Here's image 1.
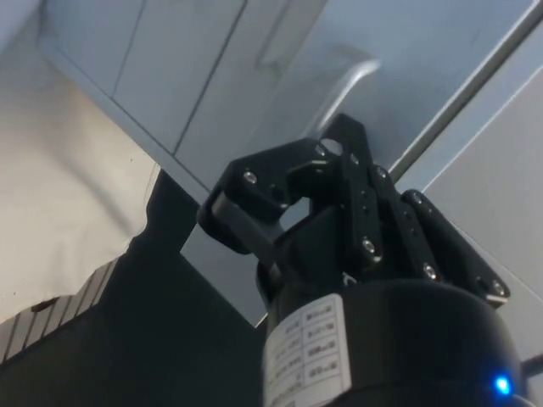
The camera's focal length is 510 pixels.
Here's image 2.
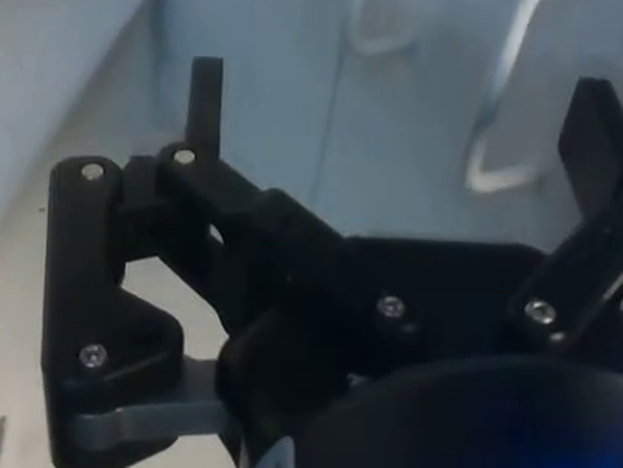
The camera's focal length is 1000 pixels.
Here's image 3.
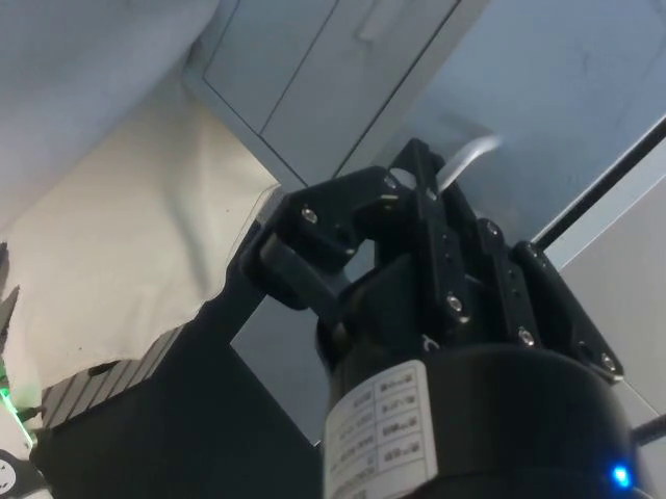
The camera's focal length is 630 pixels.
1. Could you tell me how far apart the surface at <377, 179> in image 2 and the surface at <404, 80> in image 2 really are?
0.045m
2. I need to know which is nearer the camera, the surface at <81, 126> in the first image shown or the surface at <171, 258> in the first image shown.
the surface at <81, 126> in the first image shown
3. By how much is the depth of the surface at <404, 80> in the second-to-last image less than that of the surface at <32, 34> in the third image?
0.076m
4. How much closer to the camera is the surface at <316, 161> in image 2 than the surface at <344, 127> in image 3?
0.072m
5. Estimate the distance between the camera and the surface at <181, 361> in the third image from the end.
1.106m
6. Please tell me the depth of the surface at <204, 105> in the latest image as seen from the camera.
0.616m
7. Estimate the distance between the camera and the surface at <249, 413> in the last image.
1.199m
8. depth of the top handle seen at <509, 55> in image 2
0.249m
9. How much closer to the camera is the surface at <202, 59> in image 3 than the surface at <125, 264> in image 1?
0.538m
